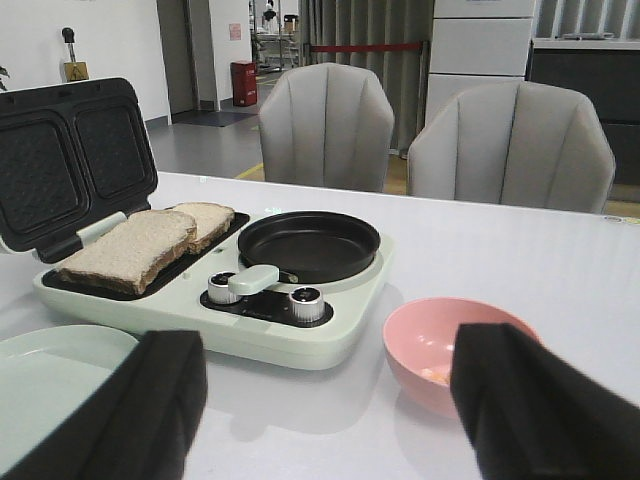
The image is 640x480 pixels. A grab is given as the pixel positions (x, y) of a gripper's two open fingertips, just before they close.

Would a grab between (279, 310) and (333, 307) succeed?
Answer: Yes

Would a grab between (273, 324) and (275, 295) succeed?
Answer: No

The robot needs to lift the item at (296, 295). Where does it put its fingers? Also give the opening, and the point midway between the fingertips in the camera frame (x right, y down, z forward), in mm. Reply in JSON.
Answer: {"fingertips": [[277, 309], [335, 308]], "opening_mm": 53, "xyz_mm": [-10, 74, 451]}

